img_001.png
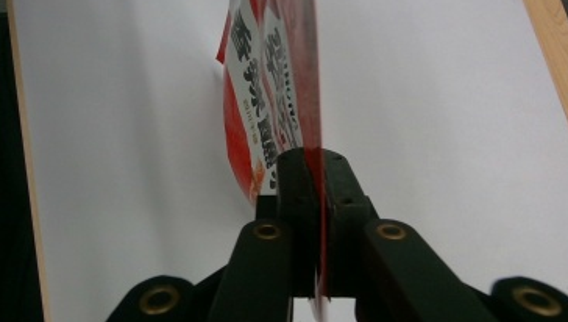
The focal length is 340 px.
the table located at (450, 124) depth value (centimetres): 32.7
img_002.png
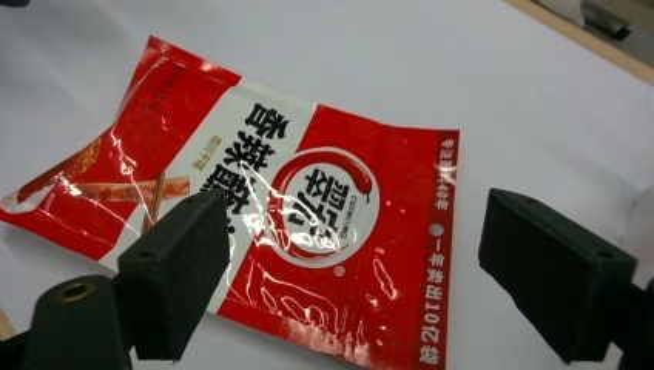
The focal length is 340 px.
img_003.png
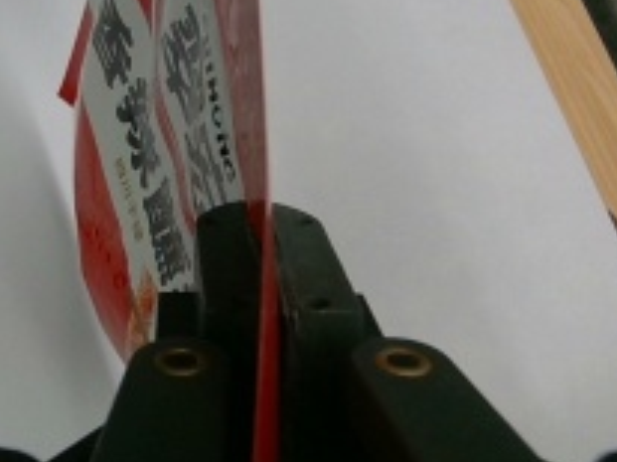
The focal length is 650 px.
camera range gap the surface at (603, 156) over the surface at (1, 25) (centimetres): 17.7
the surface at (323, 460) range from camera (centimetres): 8.0
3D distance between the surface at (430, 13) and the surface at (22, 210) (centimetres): 28.7
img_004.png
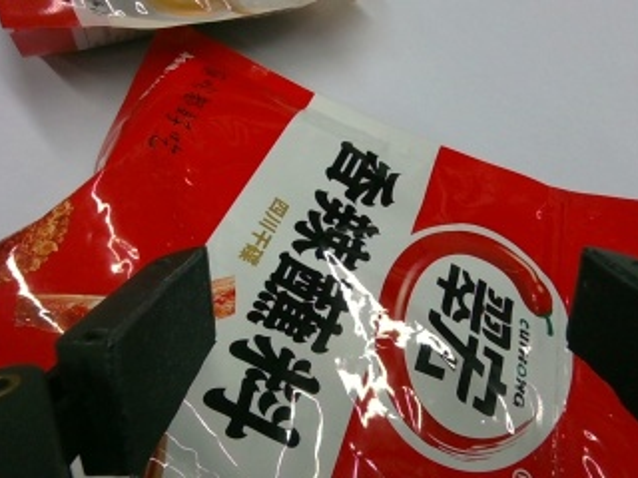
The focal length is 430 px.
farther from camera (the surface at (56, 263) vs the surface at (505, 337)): surface at (505, 337)
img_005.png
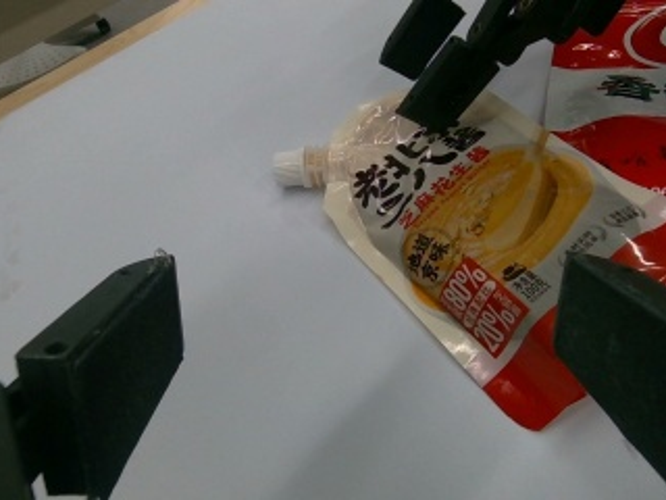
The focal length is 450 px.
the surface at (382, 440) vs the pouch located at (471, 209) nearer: surface at (382, 440)
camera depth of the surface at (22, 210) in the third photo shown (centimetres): 30.1
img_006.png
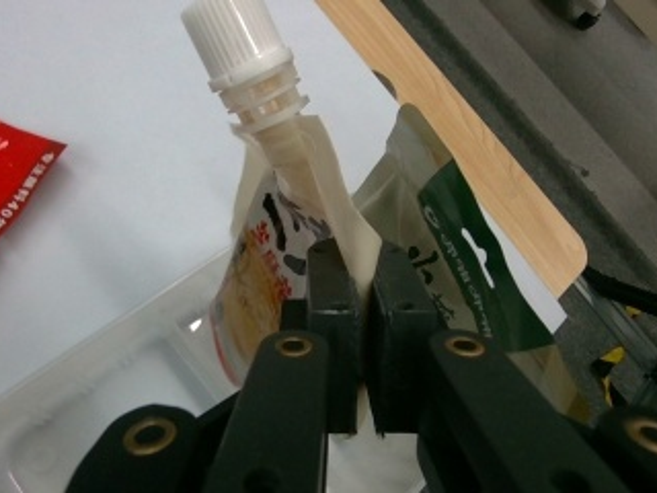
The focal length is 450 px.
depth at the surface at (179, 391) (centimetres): 26.0
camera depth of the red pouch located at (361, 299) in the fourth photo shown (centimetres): 13.5
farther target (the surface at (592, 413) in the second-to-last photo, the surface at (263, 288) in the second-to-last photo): surface at (263, 288) in the second-to-last photo
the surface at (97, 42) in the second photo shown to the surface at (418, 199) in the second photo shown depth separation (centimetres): 4.6
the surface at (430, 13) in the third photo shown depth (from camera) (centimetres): 43.5
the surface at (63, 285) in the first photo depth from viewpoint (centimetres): 23.0
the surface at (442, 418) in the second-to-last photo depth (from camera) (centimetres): 15.2
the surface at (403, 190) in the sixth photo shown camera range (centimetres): 21.3
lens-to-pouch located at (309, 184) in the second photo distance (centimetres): 19.9
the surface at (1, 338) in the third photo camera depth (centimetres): 28.7
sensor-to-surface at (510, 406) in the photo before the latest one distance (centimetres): 14.9
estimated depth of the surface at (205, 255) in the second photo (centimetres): 8.1
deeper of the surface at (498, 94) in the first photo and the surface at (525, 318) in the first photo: surface at (498, 94) in the first photo
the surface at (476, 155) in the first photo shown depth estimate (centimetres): 32.7
